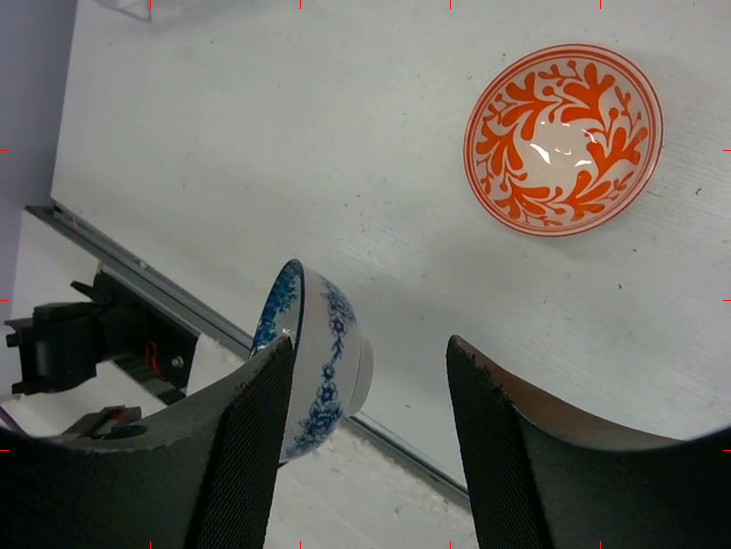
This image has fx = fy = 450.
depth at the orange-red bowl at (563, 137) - 30.7 centimetres.
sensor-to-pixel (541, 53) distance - 26.7 centimetres.
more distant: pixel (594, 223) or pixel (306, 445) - Pixel (594, 223).
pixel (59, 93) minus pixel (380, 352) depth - 22.2 centimetres.
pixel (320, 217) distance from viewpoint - 42.7 centimetres.
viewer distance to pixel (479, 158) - 30.3 centimetres.
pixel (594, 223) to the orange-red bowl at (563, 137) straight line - 7.6 centimetres.
